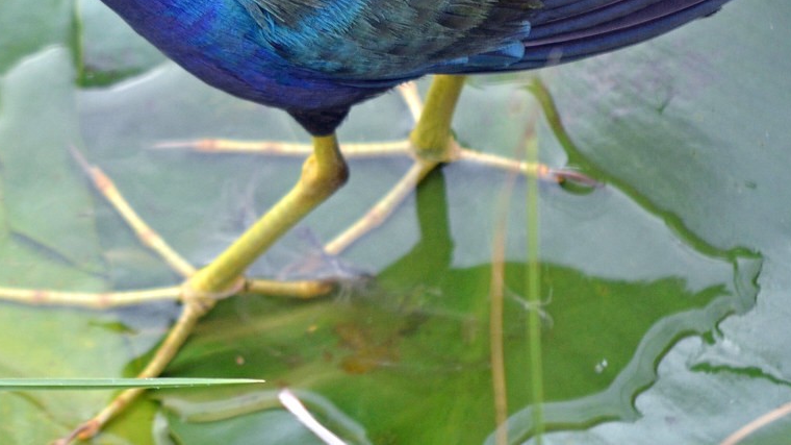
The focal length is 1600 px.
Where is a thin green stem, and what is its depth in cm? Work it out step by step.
Pixel: (534, 281)
Opposite edges: (531, 122), (537, 442)
Size in the image = √((537 - 531)² + (442 - 122)²) = 320 px
True size ≈ 10.7 cm
Depth = focal length × true size / size in the image = 1600 × 10.7 / 320 = 53.5 cm
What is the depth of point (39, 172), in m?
0.58
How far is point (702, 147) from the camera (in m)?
0.53
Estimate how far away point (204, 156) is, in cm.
59.2
